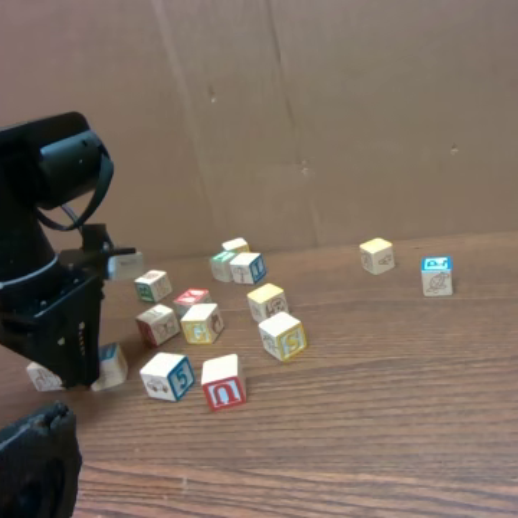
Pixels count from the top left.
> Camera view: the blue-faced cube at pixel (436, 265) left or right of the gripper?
right
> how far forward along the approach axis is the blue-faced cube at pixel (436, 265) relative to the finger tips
0.362 m
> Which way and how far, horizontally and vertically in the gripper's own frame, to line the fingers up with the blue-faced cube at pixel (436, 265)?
0.115 m to the right / 0.136 m down
